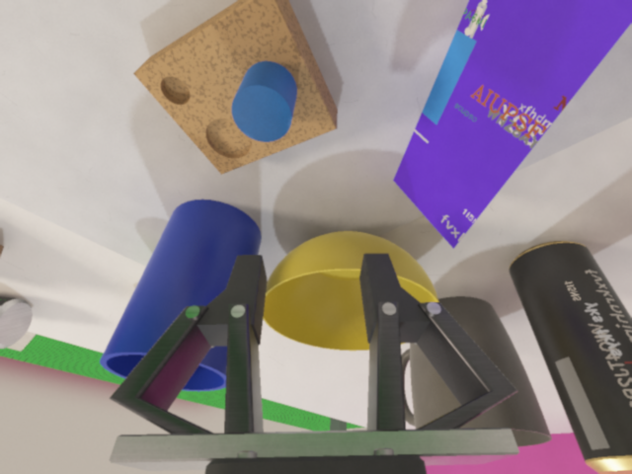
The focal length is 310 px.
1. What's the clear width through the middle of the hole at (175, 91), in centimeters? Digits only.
1.3
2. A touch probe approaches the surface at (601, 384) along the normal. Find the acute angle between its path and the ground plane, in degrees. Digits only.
0
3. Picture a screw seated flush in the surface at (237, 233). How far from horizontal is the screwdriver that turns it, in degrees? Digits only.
0
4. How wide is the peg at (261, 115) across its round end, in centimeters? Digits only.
2.3
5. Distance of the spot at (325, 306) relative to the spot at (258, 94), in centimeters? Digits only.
19.9
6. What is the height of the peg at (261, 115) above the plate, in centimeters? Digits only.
2.2
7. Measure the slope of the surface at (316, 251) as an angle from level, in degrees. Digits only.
75
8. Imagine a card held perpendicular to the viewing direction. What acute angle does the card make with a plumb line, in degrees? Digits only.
40
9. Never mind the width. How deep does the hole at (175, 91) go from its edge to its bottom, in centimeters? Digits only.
0.5
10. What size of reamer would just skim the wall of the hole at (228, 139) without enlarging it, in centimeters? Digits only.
2.2
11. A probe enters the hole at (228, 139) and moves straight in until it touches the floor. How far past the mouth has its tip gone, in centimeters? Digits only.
0.3
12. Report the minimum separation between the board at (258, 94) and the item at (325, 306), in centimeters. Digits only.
6.1
